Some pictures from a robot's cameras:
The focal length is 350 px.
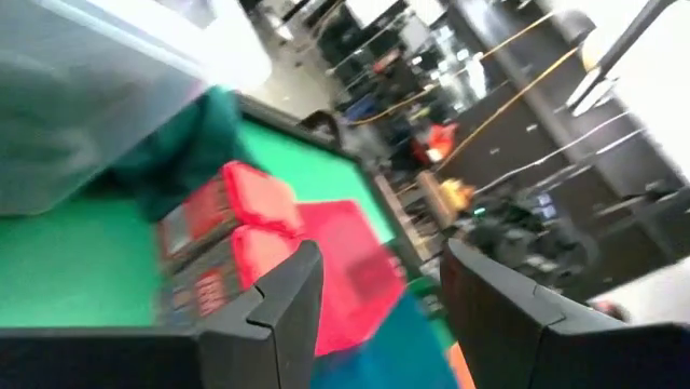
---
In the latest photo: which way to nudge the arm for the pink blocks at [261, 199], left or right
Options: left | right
left
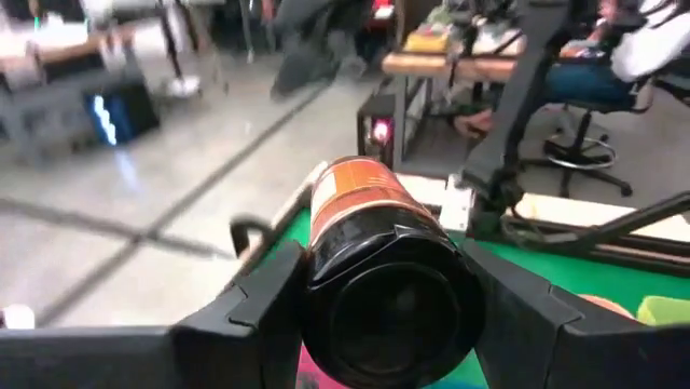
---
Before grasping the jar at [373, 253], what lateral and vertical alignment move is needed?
Left 0.2 inches; up 0.6 inches.
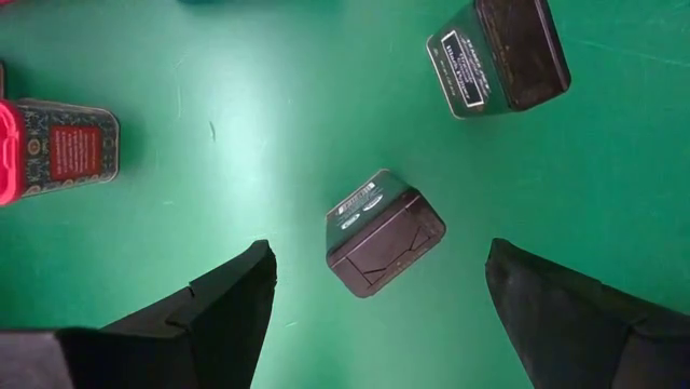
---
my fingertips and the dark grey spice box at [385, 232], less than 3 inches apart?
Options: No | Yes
Yes
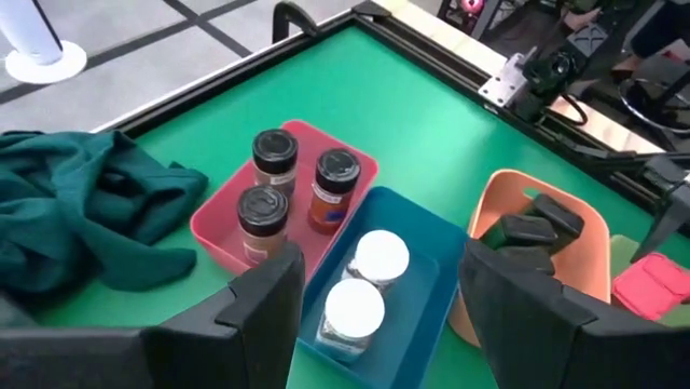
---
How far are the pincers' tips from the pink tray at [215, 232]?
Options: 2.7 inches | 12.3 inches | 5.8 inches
12.3 inches
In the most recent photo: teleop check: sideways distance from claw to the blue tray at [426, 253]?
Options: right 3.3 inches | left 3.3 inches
right 3.3 inches
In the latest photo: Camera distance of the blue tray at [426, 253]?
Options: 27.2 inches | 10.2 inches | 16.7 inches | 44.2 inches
16.7 inches
